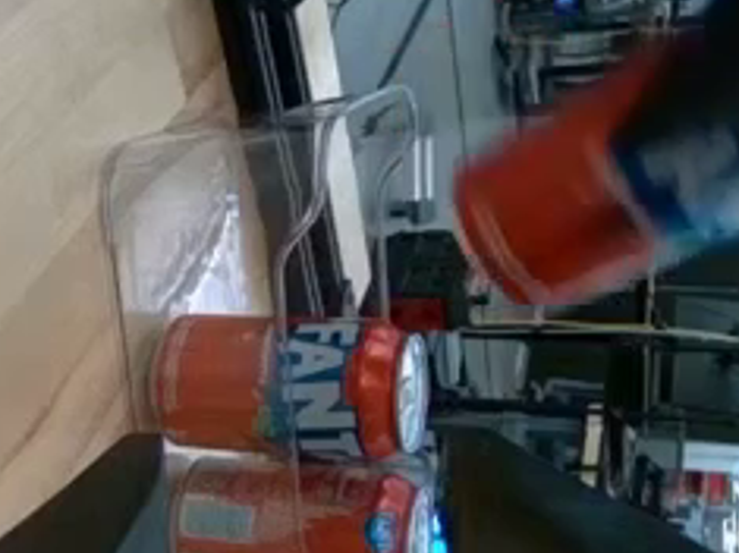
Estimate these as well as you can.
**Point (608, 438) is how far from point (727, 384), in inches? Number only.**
16.1

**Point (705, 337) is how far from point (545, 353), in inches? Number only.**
20.3

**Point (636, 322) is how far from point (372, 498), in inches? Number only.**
135.3

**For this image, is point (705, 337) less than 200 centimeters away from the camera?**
No

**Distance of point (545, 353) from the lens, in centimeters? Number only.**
374.2

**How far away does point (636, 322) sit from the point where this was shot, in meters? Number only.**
3.787

